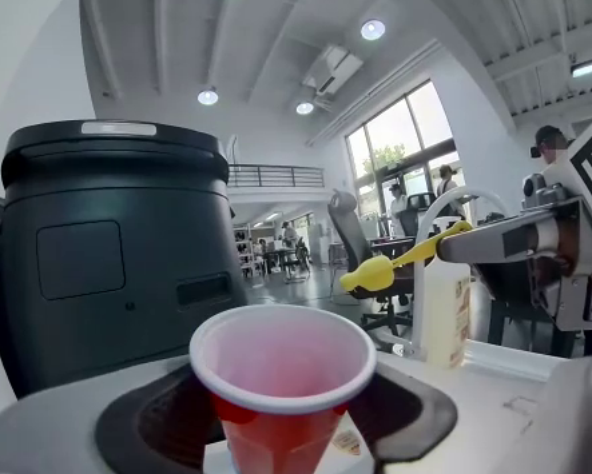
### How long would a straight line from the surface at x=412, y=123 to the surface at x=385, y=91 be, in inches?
Just about 39.4 in.

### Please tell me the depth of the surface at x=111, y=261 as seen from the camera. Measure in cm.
I'd estimate 25.9 cm.

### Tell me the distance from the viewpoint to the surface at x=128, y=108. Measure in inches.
Somewhere near 141.6 in.

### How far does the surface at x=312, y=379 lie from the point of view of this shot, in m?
Somewhere near 0.104 m.

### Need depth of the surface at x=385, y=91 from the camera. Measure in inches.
It's 165.4 in away.

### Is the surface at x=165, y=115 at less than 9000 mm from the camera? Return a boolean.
true

